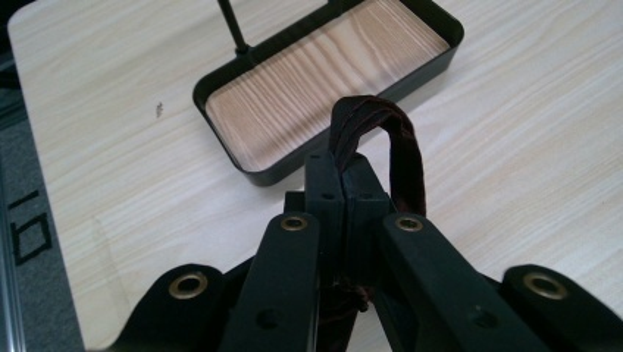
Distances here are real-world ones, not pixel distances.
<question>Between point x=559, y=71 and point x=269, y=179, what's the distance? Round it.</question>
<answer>0.24 meters</answer>
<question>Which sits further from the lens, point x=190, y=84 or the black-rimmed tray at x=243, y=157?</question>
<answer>Point x=190, y=84</answer>
